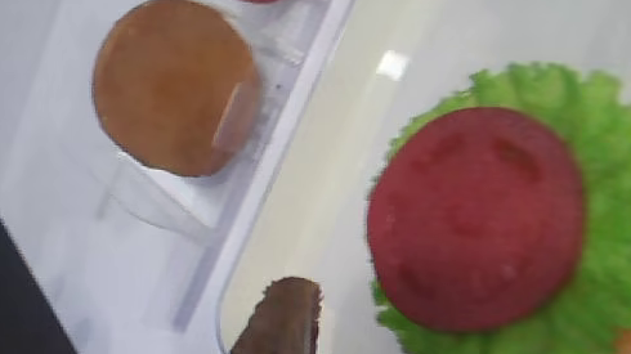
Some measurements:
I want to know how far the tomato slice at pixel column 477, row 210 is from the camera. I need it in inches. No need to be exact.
9 inches

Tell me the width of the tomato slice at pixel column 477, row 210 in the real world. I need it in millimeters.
80 millimeters

